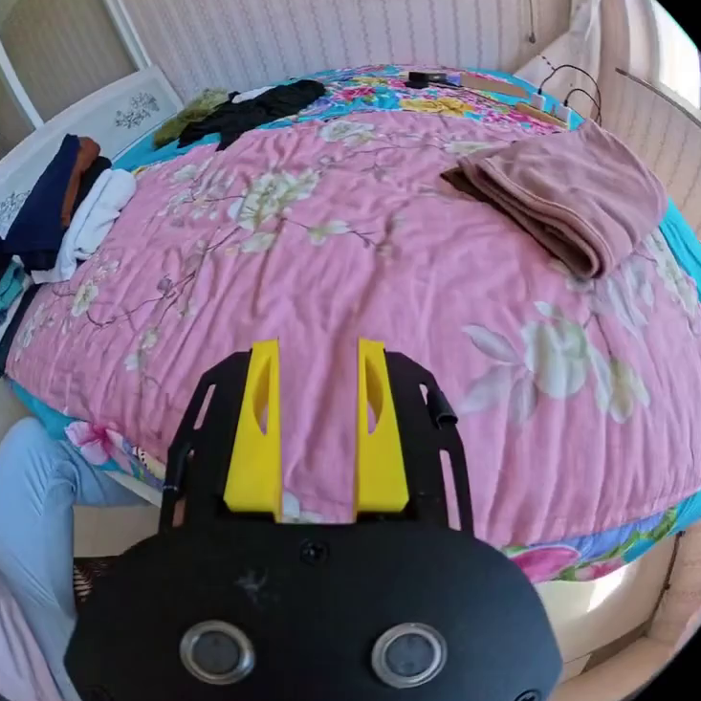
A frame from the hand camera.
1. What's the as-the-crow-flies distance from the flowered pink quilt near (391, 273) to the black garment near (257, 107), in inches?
36.9
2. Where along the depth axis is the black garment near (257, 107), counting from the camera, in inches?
26.1
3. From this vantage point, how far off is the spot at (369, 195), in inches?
13.6
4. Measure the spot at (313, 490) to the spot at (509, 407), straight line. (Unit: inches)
6.7
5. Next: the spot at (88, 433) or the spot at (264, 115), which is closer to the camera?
spot at (88, 433)
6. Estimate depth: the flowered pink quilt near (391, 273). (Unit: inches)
10.3
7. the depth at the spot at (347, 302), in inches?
9.9
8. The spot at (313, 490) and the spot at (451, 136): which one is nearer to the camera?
spot at (313, 490)
